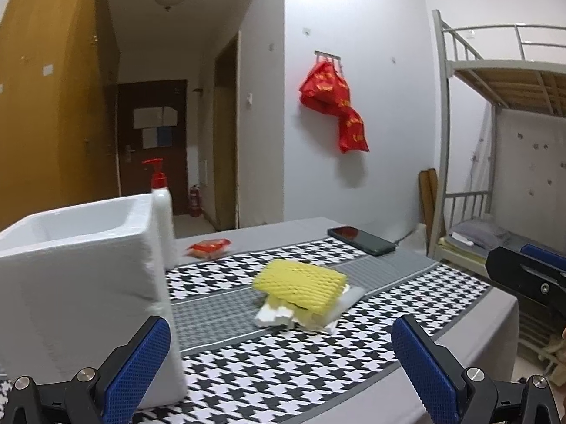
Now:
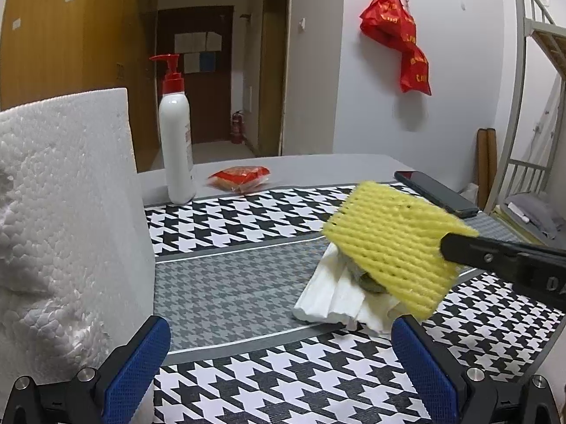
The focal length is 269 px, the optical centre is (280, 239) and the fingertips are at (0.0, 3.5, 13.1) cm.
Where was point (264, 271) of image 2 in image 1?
[234, 304]
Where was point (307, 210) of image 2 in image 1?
[259, 266]
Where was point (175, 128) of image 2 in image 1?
[163, 215]
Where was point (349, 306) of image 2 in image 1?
[286, 315]
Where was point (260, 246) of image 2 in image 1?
[230, 291]
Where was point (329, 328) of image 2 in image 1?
[277, 328]
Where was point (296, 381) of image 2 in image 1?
[260, 355]
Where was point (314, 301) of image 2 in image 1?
[266, 314]
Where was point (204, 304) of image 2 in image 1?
[199, 325]
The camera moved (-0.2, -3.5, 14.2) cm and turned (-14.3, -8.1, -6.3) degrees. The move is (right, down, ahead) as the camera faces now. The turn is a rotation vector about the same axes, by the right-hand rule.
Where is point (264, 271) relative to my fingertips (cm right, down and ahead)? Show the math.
In image 1: (234, 304)
Lens distortion: too large to triangulate
Depth by eye ≈ 24.1 cm
Right of the camera = (x − centre x) × depth / focal length = (264 − 280) × 24.1 / 269 = -1.4 cm
Down from the camera = (y − centre y) × depth / focal length = (271 − 239) × 24.1 / 269 = 2.9 cm
Offset = (right, down, depth) − fingertips = (-1.4, 2.9, 24.1) − (0.0, 3.5, 13.1) = (-1.4, -0.6, 11.0) cm
If I closed now, would that point be between the fingertips? no
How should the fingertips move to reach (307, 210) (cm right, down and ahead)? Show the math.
In image 1: (259, 266)
Lens distortion: too large to triangulate
Depth by eye ≈ 34.0 cm
Right of the camera = (x − centre x) × depth / focal length = (307 − 280) × 34.0 / 269 = 3.4 cm
Down from the camera = (y − centre y) × depth / focal length = (210 − 239) × 34.0 / 269 = -3.7 cm
Offset = (right, down, depth) − fingertips = (3.4, -3.7, 34.0) − (0.0, 3.5, 13.1) = (3.4, -7.2, 20.9) cm
If I closed now, would that point be between the fingertips? no
